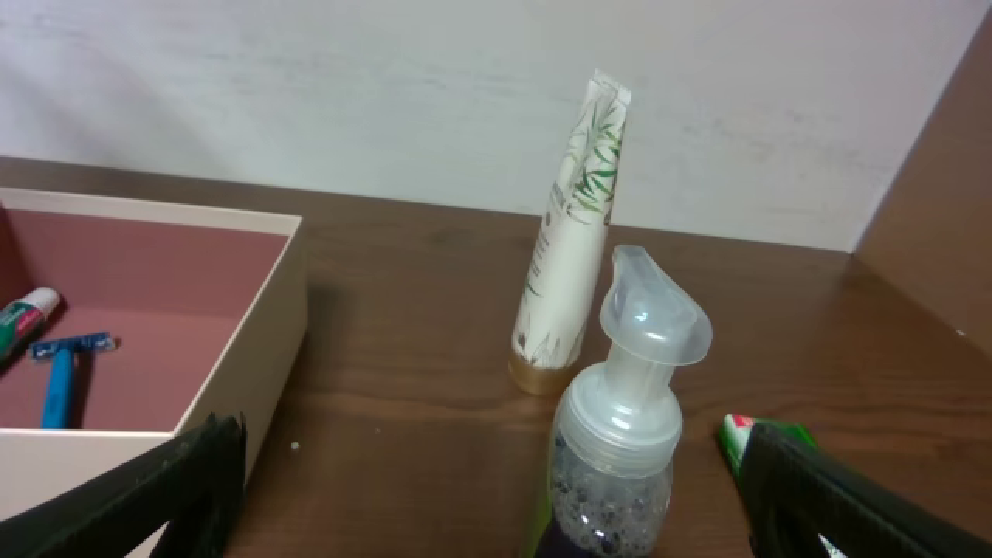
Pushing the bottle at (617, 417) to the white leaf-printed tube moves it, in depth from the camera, farther
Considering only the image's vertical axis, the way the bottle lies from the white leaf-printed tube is down.
